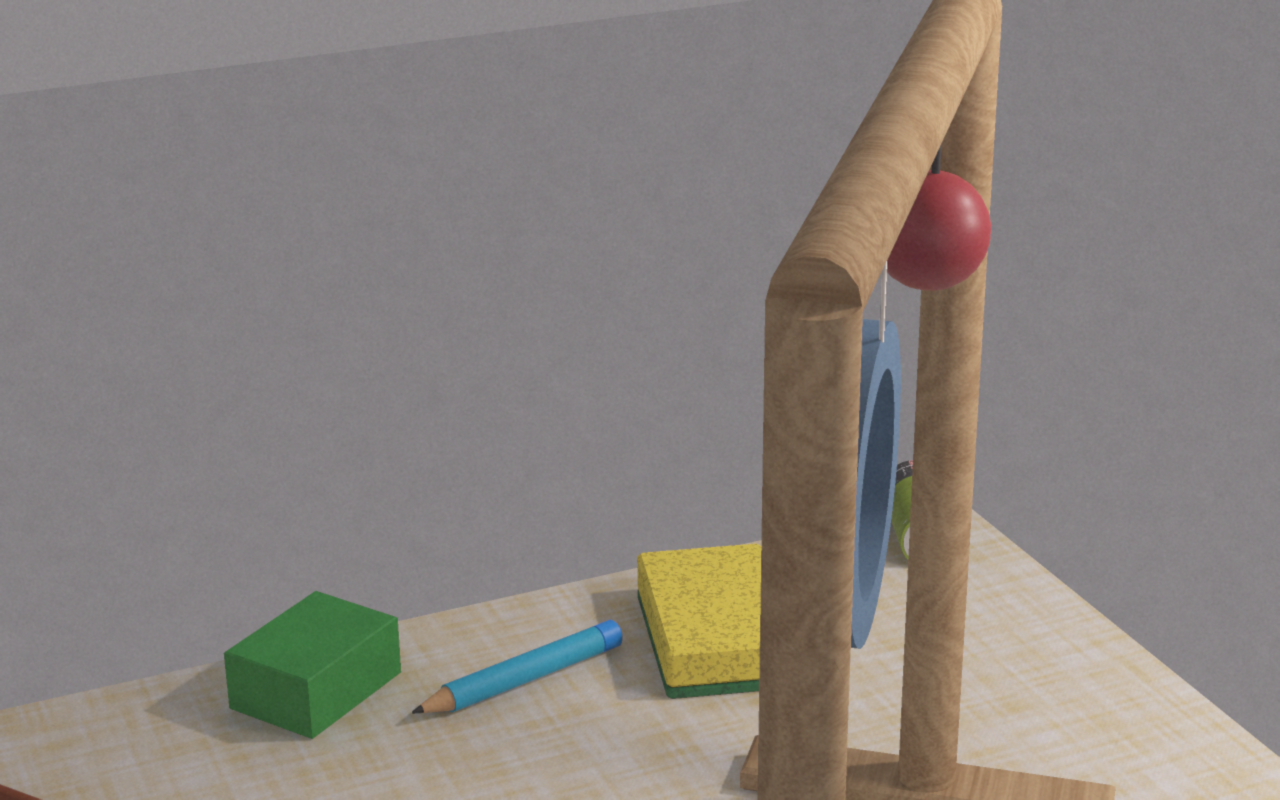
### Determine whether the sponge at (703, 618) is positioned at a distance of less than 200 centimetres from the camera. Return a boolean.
True

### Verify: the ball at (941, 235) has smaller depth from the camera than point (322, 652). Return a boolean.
True

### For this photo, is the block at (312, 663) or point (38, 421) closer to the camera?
block at (312, 663)

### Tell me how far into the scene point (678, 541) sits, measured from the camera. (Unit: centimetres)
316.8

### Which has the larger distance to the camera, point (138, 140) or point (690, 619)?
point (138, 140)

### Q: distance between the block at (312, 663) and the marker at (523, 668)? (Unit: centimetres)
10.1

